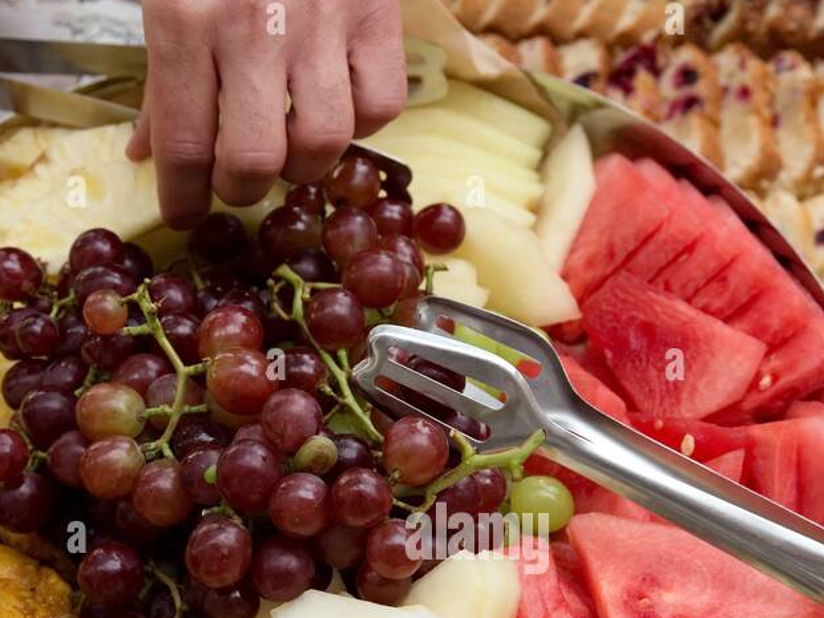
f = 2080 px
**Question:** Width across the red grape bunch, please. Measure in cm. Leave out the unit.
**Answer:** 17.1

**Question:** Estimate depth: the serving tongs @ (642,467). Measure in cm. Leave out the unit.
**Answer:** 74.4

